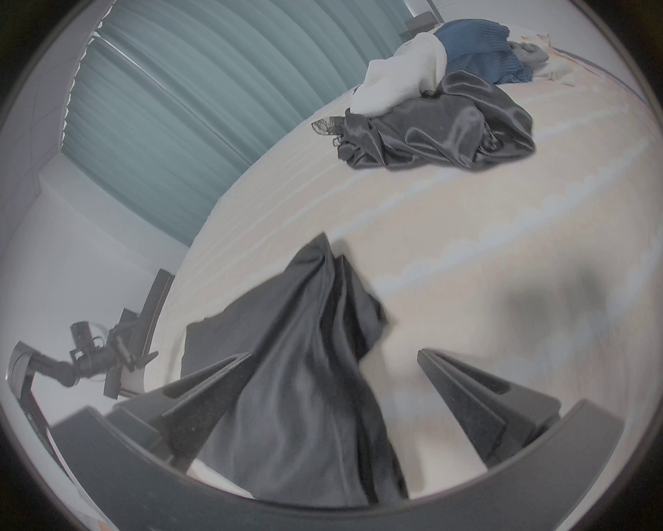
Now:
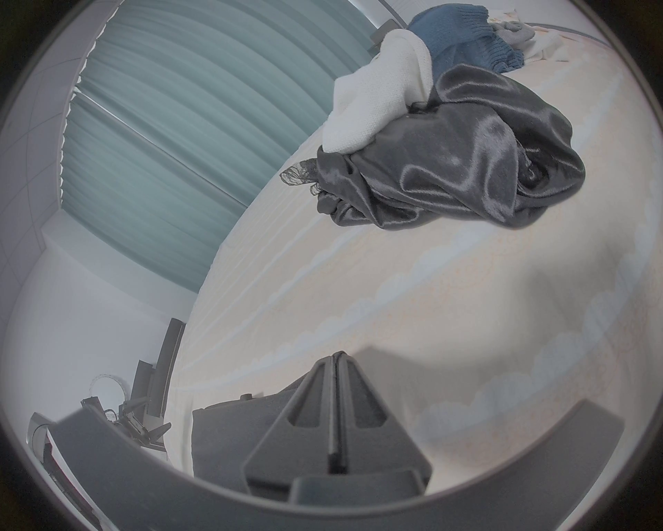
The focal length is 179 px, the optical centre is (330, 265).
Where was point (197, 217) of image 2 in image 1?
[199, 169]
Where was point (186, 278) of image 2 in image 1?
[180, 231]
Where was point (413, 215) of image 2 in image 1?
[410, 159]
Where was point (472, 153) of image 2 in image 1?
[452, 125]
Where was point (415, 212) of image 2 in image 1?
[412, 158]
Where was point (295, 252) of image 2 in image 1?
[311, 189]
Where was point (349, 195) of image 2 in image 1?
[367, 144]
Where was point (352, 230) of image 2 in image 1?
[364, 172]
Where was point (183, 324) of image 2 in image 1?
[172, 275]
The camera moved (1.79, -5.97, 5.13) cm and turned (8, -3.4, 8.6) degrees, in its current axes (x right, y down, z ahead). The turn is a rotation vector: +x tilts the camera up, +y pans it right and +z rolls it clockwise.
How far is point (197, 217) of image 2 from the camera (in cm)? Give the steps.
Match in image 1: (199, 169)
Lens distortion: too large to triangulate
Depth by eye ~ 143.1 cm
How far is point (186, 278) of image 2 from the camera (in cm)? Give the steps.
Match in image 1: (180, 231)
Lens distortion: too large to triangulate
Depth by eye ~ 195.2 cm
